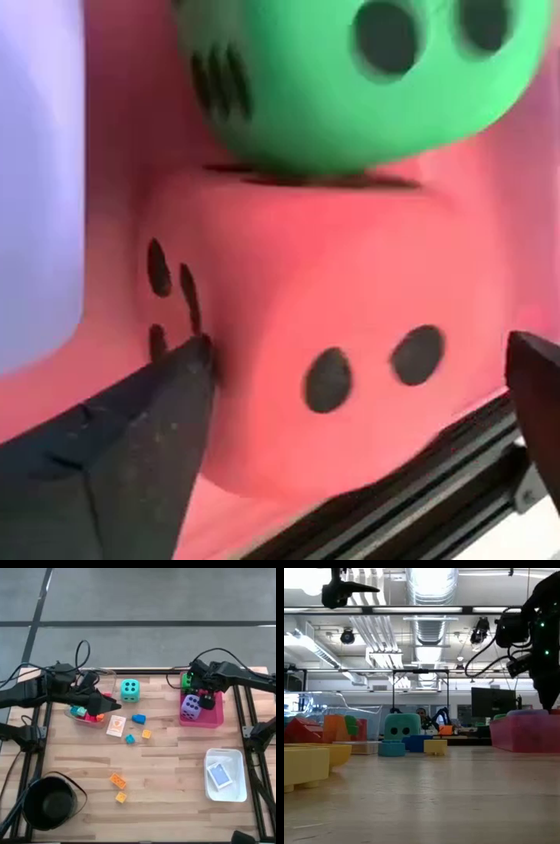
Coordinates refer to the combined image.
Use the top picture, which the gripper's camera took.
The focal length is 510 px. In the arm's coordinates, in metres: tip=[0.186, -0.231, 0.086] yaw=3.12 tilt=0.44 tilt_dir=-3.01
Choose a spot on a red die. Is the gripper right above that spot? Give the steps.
Red die: at (343, 336)
Where the gripper would land: (362, 352)
Offset right in the image ≈ -0.005 m
Offset up in the image ≈ 0.005 m
Image right, in the arm's axes = (cos(yaw), sin(yaw)) = (cos(3.12), sin(3.12)) = (-1.000, 0.022)
Image up, in the arm's axes = (-sin(yaw), cos(yaw)) = (-0.022, -1.000)
Move = offset right · image right + offset up · image up = -0.005 · (-1.000, 0.022) + 0.005 · (-0.022, -1.000) = (0.005, -0.005) m
Target = tip + move = (0.186, -0.231) + (0.005, -0.005) = (0.191, -0.236) m
Distance to move = √(0.005² + (-0.005)²) = 0.007 m
Lined up (within 0.02 m)? 0.007 < 0.02, so yes
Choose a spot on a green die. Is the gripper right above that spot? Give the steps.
Green die: at (358, 70)
Where the gripper would land: (362, 352)
Offset right in the image ≈ 0.003 m
Offset up in the image ≈ 0.059 m
Image right, in the arm's axes = (cos(yaw), sin(yaw)) = (cos(3.12), sin(3.12)) = (-1.000, 0.022)
Image up, in the arm's axes = (-sin(yaw), cos(yaw)) = (-0.022, -1.000)
Move = offset right · image right + offset up · image up = 0.003 · (-1.000, 0.022) + 0.059 · (-0.022, -1.000) = (-0.004, -0.059) m
Target = tip + move = (0.186, -0.231) + (-0.004, -0.059) = (0.182, -0.290) m
Distance to move = √((-0.004)² + (-0.059)²) = 0.059 m
Lined up (within 0.02 m)? 0.059 ≥ 0.02, so no
